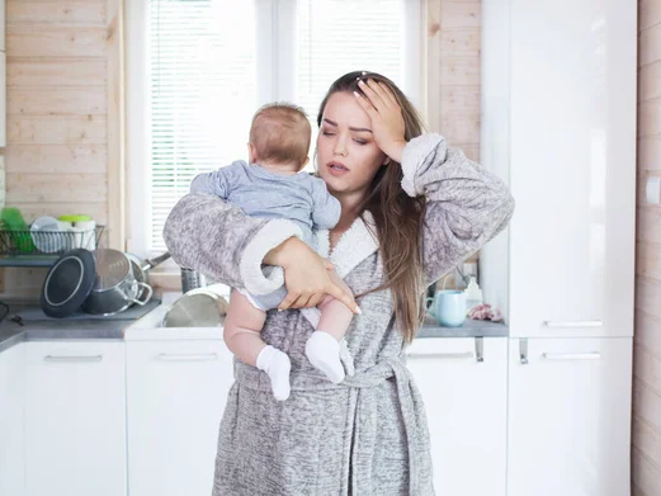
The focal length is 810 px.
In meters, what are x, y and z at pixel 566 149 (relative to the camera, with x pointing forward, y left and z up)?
(2.74, -0.79, 0.33)

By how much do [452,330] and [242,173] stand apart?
4.58ft

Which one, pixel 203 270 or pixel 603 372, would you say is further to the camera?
pixel 603 372

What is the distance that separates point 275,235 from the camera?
1302mm

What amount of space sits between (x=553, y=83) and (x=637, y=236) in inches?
23.8

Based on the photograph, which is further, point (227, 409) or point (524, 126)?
point (524, 126)

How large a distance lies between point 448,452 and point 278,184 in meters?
1.55

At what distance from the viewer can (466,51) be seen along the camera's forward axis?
319 cm

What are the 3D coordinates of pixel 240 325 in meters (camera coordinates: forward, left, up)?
(1.44, 0.16, -0.14)

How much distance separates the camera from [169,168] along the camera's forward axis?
10.7 feet

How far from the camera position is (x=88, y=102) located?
318cm

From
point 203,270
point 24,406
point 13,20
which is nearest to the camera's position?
point 203,270

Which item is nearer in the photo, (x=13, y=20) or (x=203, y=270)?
(x=203, y=270)

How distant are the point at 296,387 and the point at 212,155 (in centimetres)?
199

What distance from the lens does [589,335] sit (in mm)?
2758

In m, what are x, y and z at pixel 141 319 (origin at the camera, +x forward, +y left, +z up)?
(2.83, 0.66, -0.25)

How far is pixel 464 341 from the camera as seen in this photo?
274 centimetres

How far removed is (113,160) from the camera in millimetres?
3184

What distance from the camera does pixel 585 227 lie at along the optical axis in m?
2.74

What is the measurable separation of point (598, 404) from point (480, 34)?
1.46 metres

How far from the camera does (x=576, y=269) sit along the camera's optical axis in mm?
2746

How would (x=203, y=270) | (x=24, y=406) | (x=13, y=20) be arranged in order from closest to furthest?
(x=203, y=270)
(x=24, y=406)
(x=13, y=20)

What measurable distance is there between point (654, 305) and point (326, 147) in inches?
63.8
